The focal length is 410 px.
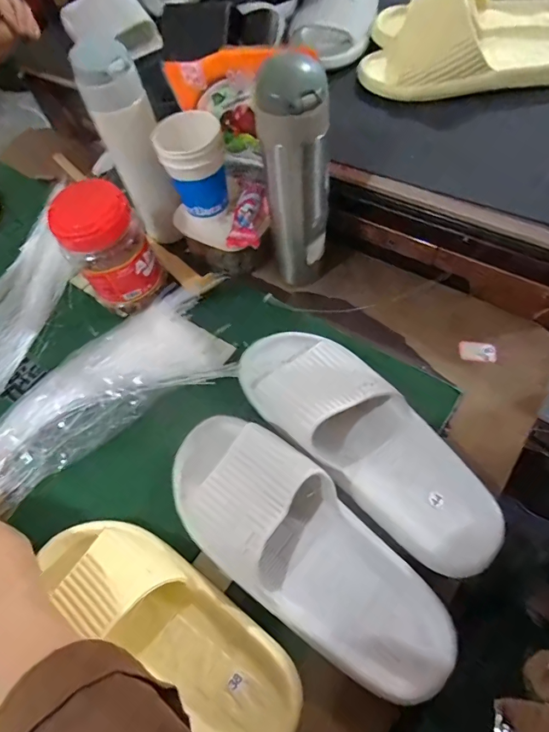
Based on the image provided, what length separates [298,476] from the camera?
326 millimetres

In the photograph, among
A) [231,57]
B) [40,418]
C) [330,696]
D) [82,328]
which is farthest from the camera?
[82,328]

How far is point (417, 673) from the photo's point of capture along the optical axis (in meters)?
0.29

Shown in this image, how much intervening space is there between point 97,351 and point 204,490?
8.16 inches

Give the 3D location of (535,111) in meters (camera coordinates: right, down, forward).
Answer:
(0.277, -0.270, 0.441)

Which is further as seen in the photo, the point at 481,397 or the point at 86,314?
the point at 86,314

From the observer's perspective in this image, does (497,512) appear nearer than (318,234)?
Yes

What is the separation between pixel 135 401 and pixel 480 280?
403 millimetres

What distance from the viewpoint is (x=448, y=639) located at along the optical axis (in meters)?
0.30

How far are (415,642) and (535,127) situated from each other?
0.50 m

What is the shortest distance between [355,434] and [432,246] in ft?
0.81

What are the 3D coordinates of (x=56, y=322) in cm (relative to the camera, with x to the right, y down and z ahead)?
(-28.4, -5.6, 53.2)

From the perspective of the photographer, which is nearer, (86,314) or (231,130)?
(231,130)

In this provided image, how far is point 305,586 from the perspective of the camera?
32.7 cm

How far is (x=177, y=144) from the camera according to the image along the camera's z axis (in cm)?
43.2

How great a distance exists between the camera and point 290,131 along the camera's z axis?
36.6 cm

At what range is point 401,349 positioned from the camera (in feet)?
1.49

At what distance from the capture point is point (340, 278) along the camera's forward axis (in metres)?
0.53

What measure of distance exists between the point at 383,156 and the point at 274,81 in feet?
0.82

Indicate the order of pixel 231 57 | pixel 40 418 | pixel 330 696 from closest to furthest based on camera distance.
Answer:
pixel 330 696, pixel 231 57, pixel 40 418

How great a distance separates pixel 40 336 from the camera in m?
0.53

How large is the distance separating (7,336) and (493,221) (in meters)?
0.58

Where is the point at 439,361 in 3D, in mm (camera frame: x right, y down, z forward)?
(179, -5, 446)
